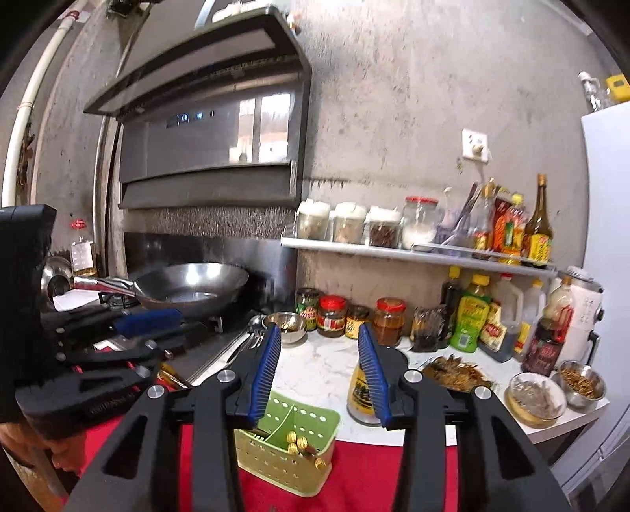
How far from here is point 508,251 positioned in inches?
19.56

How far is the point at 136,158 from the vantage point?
737 millimetres

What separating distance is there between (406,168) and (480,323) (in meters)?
0.495

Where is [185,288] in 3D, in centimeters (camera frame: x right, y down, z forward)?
(-44.4, 6.4, 72.8)

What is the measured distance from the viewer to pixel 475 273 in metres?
0.595

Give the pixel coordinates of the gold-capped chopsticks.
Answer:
(299, 444)

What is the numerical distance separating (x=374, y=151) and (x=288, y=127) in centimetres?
25.3

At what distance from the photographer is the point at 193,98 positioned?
0.616 m

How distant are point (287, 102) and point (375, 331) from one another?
708 mm

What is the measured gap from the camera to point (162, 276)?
27.14 inches

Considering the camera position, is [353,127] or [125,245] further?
[125,245]

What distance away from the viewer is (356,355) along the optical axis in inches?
24.36

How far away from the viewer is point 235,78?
546 millimetres

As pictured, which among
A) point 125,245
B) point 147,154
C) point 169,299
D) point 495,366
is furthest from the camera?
point 125,245

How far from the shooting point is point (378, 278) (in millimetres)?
701

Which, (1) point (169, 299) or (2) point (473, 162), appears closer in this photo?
(2) point (473, 162)

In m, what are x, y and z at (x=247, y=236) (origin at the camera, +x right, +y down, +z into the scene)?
(-0.231, -0.107, 0.765)

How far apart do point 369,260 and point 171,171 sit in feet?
2.502
